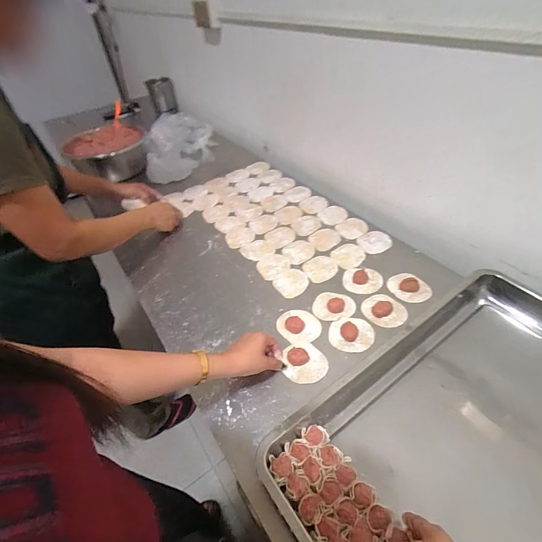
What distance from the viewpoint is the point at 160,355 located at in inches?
17.24

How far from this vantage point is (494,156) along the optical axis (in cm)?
59.0

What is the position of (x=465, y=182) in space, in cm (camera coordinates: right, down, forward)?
(39.7, -18.0, 64.7)

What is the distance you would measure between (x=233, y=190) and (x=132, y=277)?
0.419 metres

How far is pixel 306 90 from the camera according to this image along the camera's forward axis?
1042mm

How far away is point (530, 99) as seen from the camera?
507mm

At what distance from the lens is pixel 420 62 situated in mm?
615

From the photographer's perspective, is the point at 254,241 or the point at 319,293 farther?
the point at 254,241

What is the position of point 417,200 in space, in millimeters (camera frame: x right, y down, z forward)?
(342, -163, 741)

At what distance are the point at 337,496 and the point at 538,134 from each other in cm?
63.5

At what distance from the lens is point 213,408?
534 mm

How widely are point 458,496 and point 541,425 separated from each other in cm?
23.2

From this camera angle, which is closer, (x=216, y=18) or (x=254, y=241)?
(x=254, y=241)

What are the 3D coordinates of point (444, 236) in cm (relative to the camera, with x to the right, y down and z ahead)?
(39.9, -7.9, 73.0)

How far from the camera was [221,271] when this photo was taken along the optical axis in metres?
0.757

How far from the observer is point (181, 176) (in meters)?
1.078

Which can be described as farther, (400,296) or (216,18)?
(216,18)

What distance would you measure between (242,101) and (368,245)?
0.868m

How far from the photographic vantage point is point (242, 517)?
3.336ft

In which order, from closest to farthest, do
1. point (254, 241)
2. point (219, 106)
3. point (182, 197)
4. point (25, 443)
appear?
point (25, 443)
point (254, 241)
point (182, 197)
point (219, 106)

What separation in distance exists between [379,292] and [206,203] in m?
0.578

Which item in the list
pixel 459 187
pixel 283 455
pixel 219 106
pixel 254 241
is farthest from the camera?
pixel 219 106

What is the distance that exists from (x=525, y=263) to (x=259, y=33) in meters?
0.893
